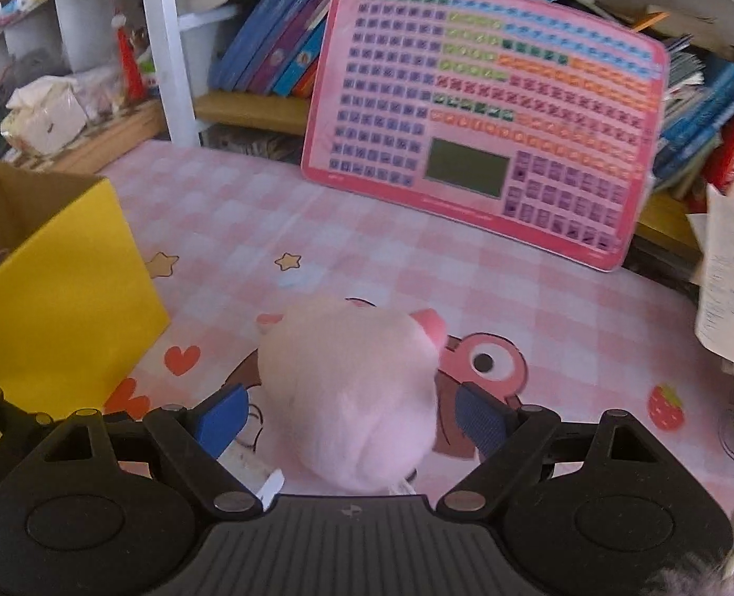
measured depth of the desk at (546,313) (millimeters) = 268
the pink plush toy at (349,391) camera depth (millimeters) = 140
the surface at (533,264) observed depth (millimeters) = 303
